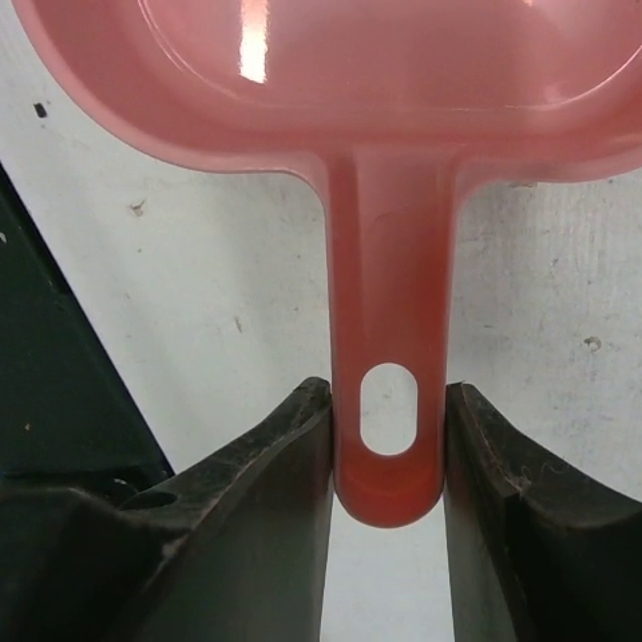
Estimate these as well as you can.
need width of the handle That'd be about 2.4 centimeters.
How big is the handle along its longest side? Around 8.2 centimeters, longest side.
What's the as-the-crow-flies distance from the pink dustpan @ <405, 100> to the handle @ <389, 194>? Best guess: 3.4 centimeters.
